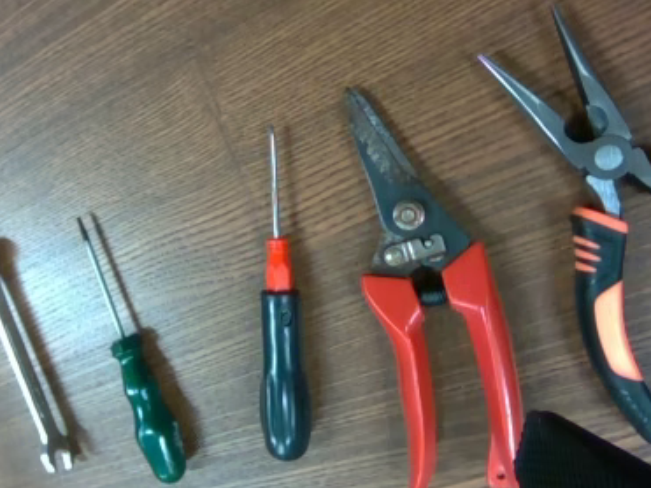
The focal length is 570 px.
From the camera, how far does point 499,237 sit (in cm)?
24.5

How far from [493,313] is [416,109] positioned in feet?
0.29

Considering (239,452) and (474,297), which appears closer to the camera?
(474,297)

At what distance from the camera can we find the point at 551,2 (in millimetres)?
232

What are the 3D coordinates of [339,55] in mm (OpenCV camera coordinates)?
(5, -82, 248)

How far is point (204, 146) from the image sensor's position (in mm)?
263

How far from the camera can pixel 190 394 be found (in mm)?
277

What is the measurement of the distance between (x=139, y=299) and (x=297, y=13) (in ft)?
0.51

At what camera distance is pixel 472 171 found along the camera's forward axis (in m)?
0.24

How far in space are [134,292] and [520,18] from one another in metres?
0.21

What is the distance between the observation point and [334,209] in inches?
10.05

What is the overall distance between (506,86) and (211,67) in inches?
5.00

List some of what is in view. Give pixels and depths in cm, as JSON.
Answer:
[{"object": "black-and-red screwdriver", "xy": [285, 362], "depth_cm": 24.8}, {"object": "green screwdriver", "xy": [146, 404], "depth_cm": 26.6}, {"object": "small metal wrench", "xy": [16, 362], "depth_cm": 28.3}]

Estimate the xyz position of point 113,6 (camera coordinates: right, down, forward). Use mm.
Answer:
(-104, -117, 263)

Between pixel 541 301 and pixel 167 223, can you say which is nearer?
pixel 541 301

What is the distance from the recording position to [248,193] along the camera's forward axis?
26.2 cm

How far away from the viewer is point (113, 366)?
0.28 metres

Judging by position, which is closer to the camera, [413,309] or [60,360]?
[413,309]
